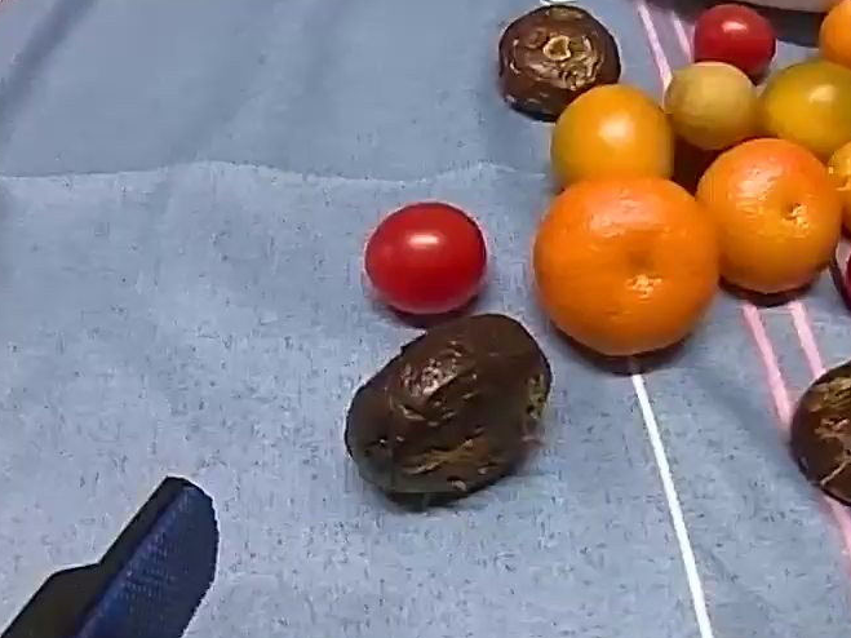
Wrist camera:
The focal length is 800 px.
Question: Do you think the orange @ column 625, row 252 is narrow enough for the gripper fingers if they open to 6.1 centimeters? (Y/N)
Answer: Y

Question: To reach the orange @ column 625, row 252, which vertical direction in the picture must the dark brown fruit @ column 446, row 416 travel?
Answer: up

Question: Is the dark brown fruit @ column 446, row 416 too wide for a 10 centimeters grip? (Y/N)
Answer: N

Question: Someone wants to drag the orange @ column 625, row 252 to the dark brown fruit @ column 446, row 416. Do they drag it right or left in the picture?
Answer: left

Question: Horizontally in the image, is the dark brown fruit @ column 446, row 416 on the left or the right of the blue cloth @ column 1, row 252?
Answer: right

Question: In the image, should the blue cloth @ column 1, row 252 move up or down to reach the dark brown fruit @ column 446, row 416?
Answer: down

